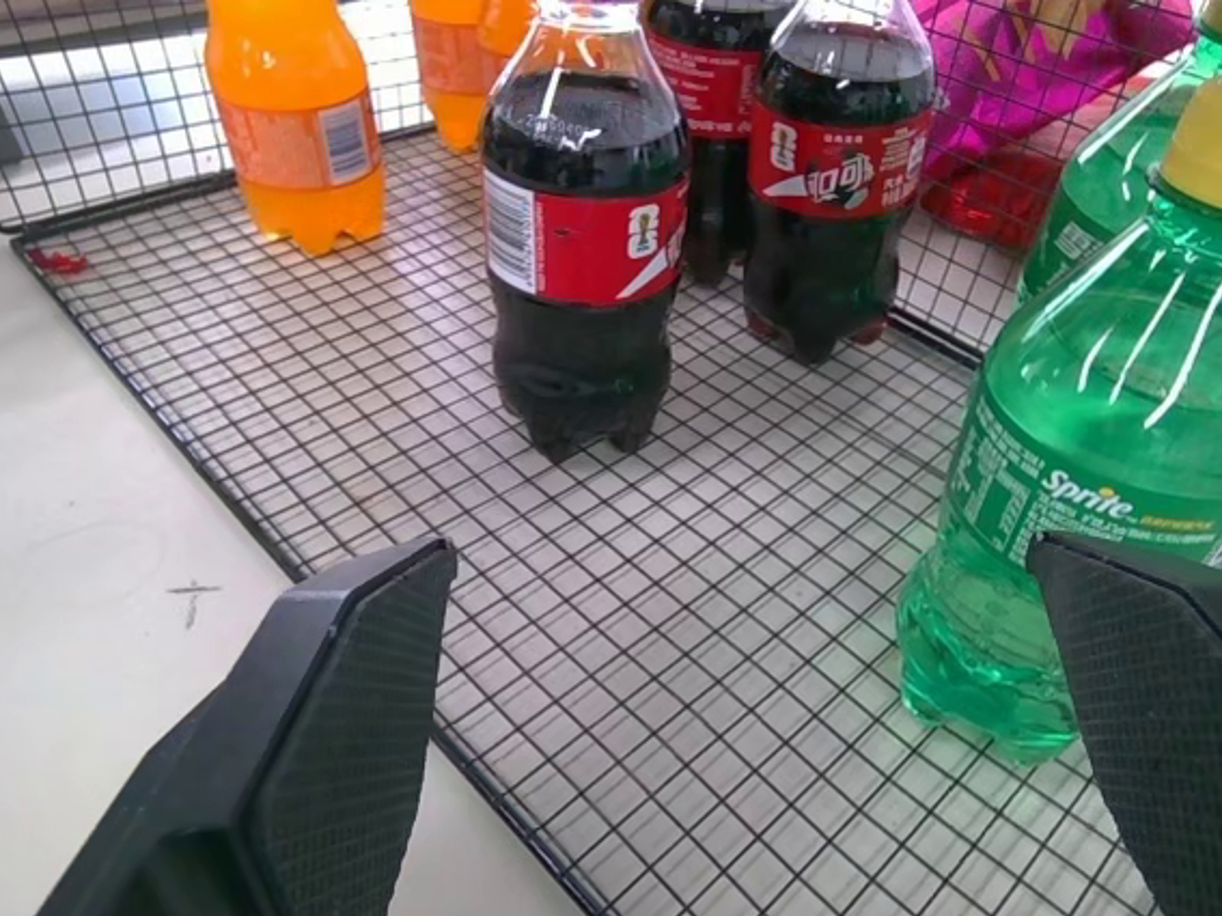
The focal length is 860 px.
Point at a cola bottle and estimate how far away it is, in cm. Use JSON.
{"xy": [585, 134], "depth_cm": 22.9}
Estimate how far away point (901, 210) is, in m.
0.32
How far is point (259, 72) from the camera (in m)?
0.33
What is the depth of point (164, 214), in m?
0.41
